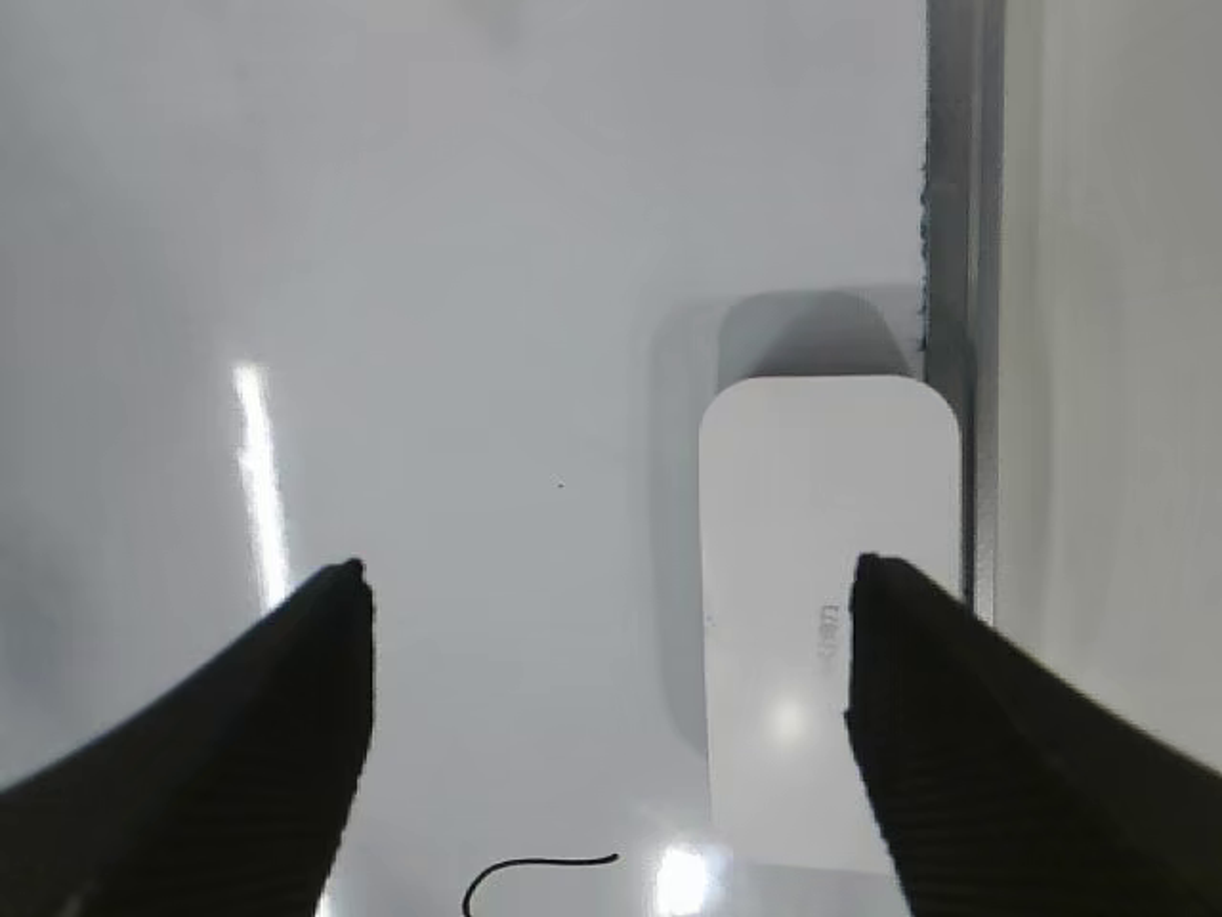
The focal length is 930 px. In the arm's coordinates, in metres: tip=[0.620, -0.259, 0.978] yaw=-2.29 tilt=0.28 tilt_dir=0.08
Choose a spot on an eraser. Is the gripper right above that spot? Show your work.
Eraser: at (825, 612)
Spot straight below the gripper: (702, 398)
Offset right in the picture ≈ 0.035 m
Offset up in the picture ≈ -0.049 m
Picture right, in the arm's axes = (cos(yaw), sin(yaw)) = (cos(-2.29), sin(-2.29)) = (-0.659, -0.752)
Picture up, in the arm's axes = (-sin(yaw), cos(yaw)) = (0.752, -0.659)
Move = offset right × picture right + offset up × picture up = 0.035 × (-0.659, -0.752) + (-0.049) × (0.752, -0.659) = (-0.060, 0.006) m
Goal = tip + move = (0.620, -0.259) + (-0.060, 0.006) = (0.560, -0.253) m
Length of the move = √((-0.060)² + 0.006²) = 0.060 m
Lined up (within 0.02 m)? 0.060 ≥ 0.02, so no
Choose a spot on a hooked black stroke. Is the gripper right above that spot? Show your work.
Hooked black stroke: at (539, 862)
Spot straight below the gripper: (702, 398)
Offset right in the picture ≈ -0.048 m
Offset up in the picture ≈ -0.152 m
Picture right, in the arm's axes = (cos(yaw), sin(yaw)) = (cos(-2.29), sin(-2.29)) = (-0.659, -0.752)
Picture up, in the arm's axes = (-sin(yaw), cos(yaw)) = (0.752, -0.659)
Move = offset right × picture right + offset up × picture up = -0.048 × (-0.659, -0.752) + (-0.152) × (0.752, -0.659) = (-0.083, 0.136) m
Goal = tip + move = (0.620, -0.259) + (-0.083, 0.136) = (0.537, -0.123) m
Length of the move = √((-0.083)² + 0.136²) = 0.159 m
Lined up (within 0.02 m)? 0.159 ≥ 0.02, so no
